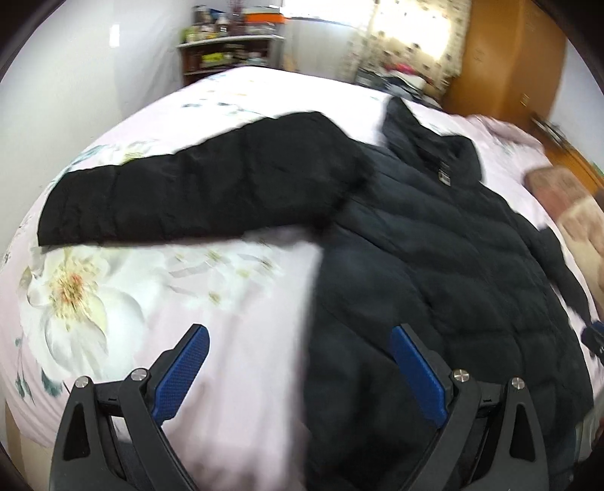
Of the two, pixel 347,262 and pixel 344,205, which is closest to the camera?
The closer one is pixel 347,262.
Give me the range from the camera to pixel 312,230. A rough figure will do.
About 26 cm from the camera.
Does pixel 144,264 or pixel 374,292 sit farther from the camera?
Pixel 144,264 lies farther out.
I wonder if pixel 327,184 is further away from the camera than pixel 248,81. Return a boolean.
False
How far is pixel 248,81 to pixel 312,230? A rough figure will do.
I get 73 cm.
